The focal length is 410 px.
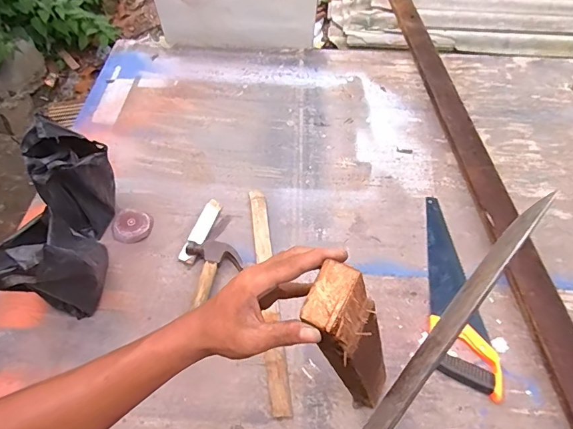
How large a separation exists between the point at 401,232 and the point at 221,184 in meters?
0.427

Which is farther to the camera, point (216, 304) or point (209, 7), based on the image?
point (209, 7)

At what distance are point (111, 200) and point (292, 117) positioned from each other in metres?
0.528

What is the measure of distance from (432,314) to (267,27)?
3.072 ft

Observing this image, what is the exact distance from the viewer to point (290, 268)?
35.6 cm

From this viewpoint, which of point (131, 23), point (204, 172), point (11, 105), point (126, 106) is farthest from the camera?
point (131, 23)

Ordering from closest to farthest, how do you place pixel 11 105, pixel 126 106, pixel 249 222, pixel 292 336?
1. pixel 292 336
2. pixel 249 222
3. pixel 126 106
4. pixel 11 105

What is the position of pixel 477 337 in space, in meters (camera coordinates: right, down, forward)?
(0.346, 0.225, 0.787)

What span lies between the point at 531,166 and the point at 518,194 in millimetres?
108

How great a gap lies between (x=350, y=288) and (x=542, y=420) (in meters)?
0.594

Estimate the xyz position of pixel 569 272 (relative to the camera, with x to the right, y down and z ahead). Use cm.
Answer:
(57.6, 11.8, 90.0)

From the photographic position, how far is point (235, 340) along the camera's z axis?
35.1 centimetres

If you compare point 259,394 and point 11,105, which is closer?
point 259,394

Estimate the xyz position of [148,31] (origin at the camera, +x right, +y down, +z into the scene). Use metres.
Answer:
(-0.826, -1.094, 2.403)

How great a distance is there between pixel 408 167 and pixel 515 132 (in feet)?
1.075

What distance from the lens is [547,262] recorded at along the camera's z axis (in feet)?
2.995

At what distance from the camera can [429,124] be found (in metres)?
1.142

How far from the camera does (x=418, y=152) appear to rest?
108.1 cm

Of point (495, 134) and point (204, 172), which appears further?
point (495, 134)

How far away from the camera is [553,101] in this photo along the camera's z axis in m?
1.223

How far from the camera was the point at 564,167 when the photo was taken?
1072 millimetres

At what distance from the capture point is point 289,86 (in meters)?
1.217

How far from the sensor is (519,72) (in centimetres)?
129.0
